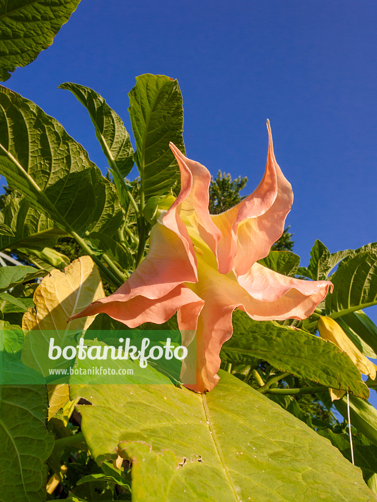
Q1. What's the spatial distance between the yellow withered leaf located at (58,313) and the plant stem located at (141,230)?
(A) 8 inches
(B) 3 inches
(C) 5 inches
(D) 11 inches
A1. (C)

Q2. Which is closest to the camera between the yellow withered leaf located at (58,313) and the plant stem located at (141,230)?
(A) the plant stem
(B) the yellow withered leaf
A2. (B)

